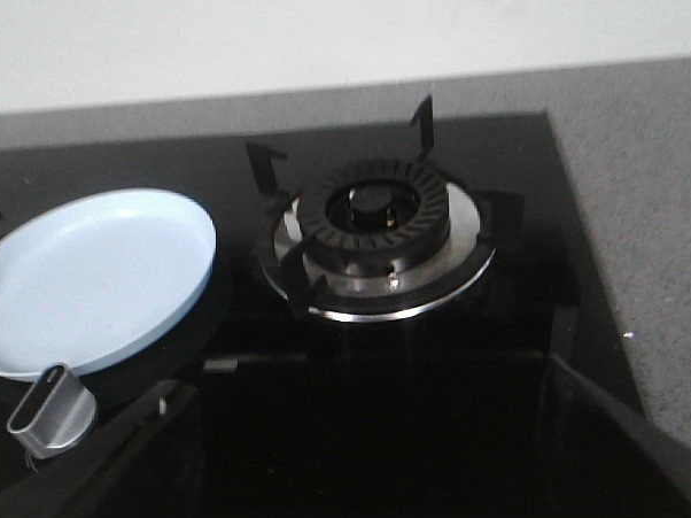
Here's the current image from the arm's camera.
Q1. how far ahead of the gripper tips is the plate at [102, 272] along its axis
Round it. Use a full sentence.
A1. The approach depth from the fingertips to the plate at [102, 272] is about 30 cm.

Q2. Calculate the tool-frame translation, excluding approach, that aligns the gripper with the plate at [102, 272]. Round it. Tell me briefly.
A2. Shift 19 cm left and 9 cm down.

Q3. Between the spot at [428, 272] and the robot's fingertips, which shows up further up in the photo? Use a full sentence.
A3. In the photo, the spot at [428, 272] appears further up.

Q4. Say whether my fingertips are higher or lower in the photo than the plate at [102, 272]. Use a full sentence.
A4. In the photo, the fingertips appear lower than the plate at [102, 272].

